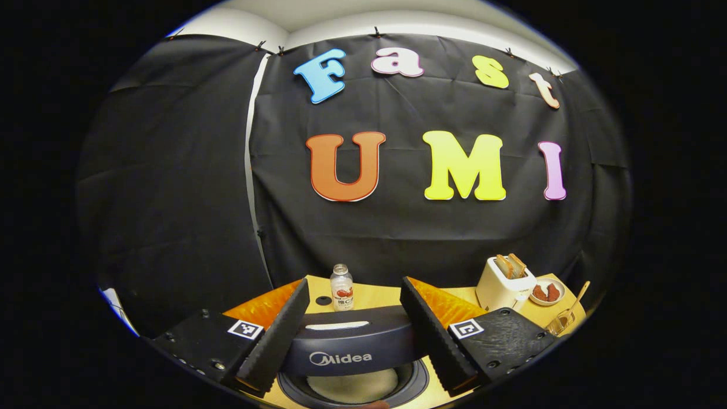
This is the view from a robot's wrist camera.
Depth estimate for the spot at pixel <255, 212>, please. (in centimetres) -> 72.6 cm
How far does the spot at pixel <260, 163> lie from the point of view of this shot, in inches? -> 27.2 in
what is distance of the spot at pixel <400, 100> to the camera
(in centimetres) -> 59.7 cm
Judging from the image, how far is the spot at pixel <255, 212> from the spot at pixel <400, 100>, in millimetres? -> 790 mm
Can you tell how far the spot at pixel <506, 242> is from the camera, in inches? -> 22.0 in
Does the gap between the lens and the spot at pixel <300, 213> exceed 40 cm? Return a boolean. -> true
